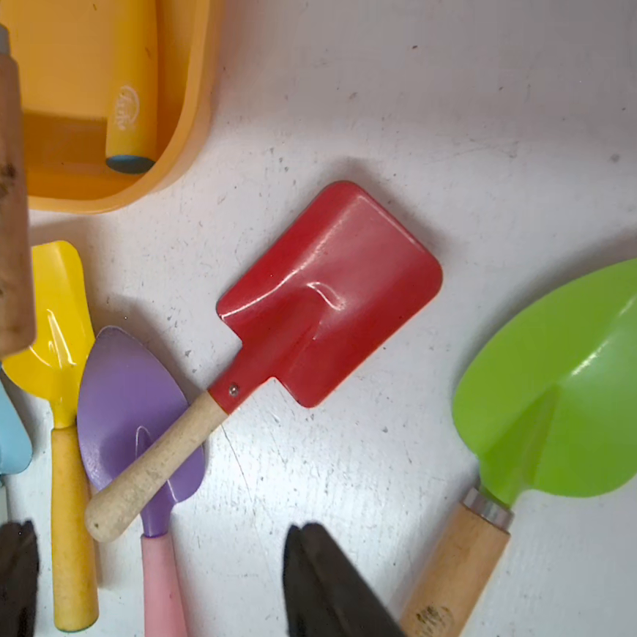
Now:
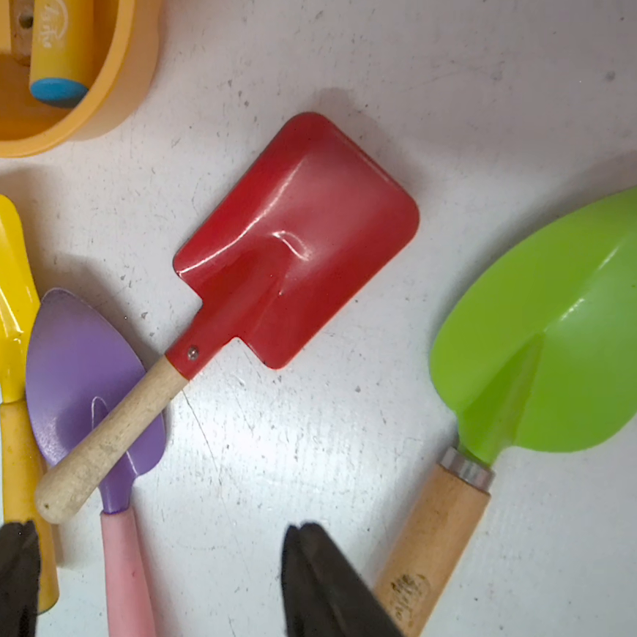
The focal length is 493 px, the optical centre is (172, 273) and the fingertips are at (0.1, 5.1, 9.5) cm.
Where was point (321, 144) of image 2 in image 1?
[353, 208]
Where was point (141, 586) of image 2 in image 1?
[177, 609]
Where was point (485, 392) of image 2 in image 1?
[504, 438]
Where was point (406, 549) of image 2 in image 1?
[430, 582]
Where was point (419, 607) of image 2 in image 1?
out of view
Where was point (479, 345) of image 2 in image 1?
[499, 394]
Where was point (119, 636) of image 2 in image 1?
out of view
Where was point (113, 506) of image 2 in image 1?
[153, 530]
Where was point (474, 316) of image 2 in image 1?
[493, 367]
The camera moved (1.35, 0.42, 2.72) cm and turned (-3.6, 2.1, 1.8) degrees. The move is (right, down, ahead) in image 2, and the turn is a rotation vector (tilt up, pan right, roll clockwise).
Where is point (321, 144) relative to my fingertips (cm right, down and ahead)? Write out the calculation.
Same point in image 1: (353, 208)
Lens distortion: small, but non-square pixels can throw off triangulation
Depth by eye ≈ 19.6 cm
Right of the camera ≈ 5.9 cm
Down from the camera ≈ -4.8 cm
From the fingertips = (right, down, depth) - fingertips = (5.9, -4.8, 19.6) - (0.1, 5.1, 9.5) = (5.8, -9.9, 10.1) cm
Is that point where the fingertips would close? no
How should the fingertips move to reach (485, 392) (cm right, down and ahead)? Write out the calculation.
Same point in image 1: (504, 438)
Lens distortion: small
With the camera's turn undone = (504, 438) rotated by (3.6, -2.1, -1.8) degrees = (477, 391)
Parallax in x = 477 - 485 = -8 px, too small to triangulate
Depth by eye ≈ 20.3 cm
Right of the camera ≈ 12.9 cm
Down from the camera ≈ 4.6 cm
From the fingertips = (right, down, depth) - fingertips = (12.9, 4.6, 20.3) - (0.1, 5.1, 9.5) = (12.8, -0.5, 10.8) cm
Is that point where the fingertips would close? no
